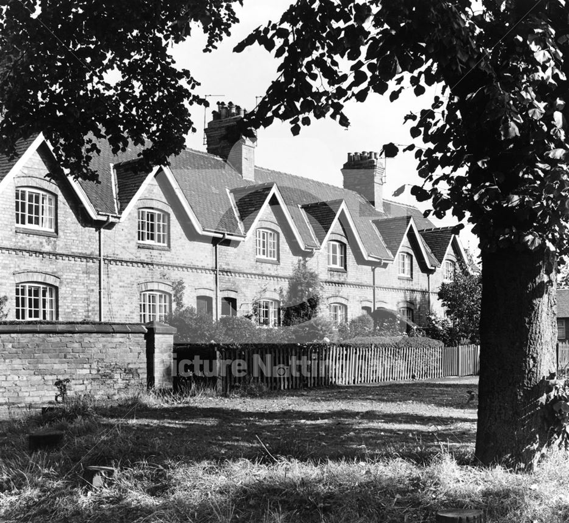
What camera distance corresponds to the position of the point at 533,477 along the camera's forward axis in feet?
21.5

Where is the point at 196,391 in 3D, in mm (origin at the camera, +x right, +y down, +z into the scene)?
(-1997, 2972, 15162)

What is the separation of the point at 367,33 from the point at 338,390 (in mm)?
12888

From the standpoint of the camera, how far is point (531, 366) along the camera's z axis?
23.4 feet

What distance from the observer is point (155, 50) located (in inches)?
449

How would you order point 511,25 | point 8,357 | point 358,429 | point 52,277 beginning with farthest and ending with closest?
point 52,277 → point 8,357 → point 358,429 → point 511,25

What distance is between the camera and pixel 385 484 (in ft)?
20.5

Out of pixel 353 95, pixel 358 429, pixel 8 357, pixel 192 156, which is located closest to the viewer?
pixel 353 95

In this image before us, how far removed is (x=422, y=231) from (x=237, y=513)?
3899 centimetres

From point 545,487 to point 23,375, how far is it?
1138cm

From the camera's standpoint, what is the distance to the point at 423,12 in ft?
21.7

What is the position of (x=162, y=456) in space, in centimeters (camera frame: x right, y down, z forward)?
(-142, 227, 777)

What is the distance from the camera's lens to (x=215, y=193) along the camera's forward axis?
2912 cm

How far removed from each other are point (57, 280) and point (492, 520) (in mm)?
19271

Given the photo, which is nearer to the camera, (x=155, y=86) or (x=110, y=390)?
(x=155, y=86)

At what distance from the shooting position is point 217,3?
36.5ft

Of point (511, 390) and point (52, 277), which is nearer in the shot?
point (511, 390)

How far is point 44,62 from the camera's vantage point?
10489mm

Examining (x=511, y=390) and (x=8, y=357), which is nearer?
(x=511, y=390)

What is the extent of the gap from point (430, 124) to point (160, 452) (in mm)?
5000

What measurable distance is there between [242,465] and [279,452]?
2.92 feet

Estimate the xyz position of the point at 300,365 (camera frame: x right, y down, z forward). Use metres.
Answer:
(0.47, 3.01, 19.37)

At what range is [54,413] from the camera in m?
10.7
